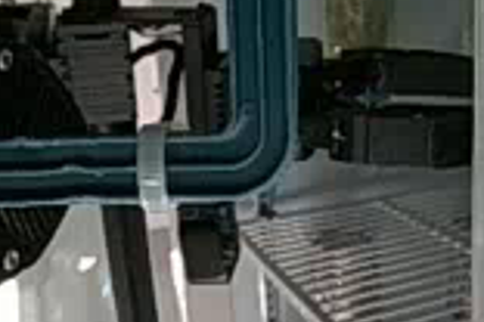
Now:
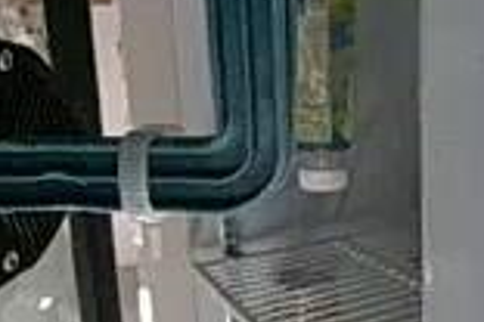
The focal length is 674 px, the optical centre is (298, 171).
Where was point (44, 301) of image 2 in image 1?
[84, 262]
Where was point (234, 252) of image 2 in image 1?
[267, 211]
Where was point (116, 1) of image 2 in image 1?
out of view
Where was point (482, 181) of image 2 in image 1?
out of view
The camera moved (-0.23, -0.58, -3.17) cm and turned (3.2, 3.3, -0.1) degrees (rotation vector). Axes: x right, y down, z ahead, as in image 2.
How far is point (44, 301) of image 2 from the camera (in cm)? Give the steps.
In image 1: (84, 262)
Lens distortion: small
With the camera's turn undone = (84, 262) rotated by (-3.2, -3.3, 0.1) degrees = (38, 303)
Disparity in x = 38 - 44 = -6 px, too small to triangulate
Depth ~ 67.5 cm
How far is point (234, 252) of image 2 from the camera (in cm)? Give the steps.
In image 1: (267, 211)
Lens distortion: small
With the camera's turn undone = (267, 211) rotated by (-3.2, -3.3, 0.1) degrees = (228, 249)
Disparity in x = 228 - 234 = -6 px, too small to triangulate
Depth ~ 71.6 cm
